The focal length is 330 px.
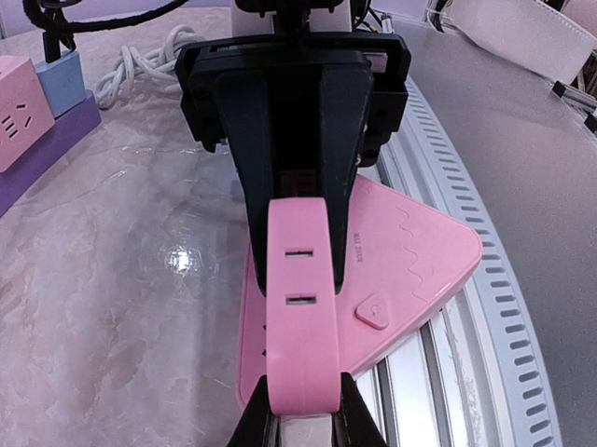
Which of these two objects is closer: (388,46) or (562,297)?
(388,46)

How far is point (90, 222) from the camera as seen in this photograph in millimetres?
185

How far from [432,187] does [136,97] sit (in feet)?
0.923

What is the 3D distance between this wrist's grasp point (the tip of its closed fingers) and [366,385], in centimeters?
6.7

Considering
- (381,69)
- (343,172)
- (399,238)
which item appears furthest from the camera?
(399,238)

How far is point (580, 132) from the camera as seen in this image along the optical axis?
0.384m

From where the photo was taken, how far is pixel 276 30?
122 millimetres

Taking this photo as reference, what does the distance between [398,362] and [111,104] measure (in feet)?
1.041

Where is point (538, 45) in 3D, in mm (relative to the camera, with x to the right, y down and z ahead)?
(467, -350, 457)

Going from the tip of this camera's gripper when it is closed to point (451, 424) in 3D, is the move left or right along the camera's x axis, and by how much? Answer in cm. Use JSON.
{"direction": "right", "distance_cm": 7.6}

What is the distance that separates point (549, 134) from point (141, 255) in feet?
1.590

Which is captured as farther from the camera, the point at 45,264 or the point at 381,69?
the point at 45,264

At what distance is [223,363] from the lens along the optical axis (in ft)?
0.478

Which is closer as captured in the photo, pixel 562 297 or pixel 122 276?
pixel 122 276

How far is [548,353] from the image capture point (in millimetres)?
159

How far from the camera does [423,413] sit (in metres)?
0.137

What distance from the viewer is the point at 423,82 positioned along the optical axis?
0.362 m

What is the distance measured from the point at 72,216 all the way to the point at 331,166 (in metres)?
0.184

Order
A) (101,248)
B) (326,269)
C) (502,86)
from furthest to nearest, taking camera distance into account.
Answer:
1. (502,86)
2. (101,248)
3. (326,269)

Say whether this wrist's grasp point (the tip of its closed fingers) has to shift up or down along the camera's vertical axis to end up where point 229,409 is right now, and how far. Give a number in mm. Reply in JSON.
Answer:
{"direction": "down", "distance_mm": 34}

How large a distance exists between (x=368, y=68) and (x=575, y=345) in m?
0.226

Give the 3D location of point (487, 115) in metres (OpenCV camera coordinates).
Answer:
(0.225, -0.130, 0.337)

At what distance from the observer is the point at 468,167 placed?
10.42 inches

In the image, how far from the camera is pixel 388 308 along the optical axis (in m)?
0.128

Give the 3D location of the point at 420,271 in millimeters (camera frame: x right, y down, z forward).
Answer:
(53, 21, 138)

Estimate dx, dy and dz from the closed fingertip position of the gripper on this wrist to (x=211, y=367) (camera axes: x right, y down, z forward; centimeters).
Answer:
(-4.3, 1.8, 4.9)

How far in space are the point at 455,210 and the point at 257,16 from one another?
18.9 centimetres
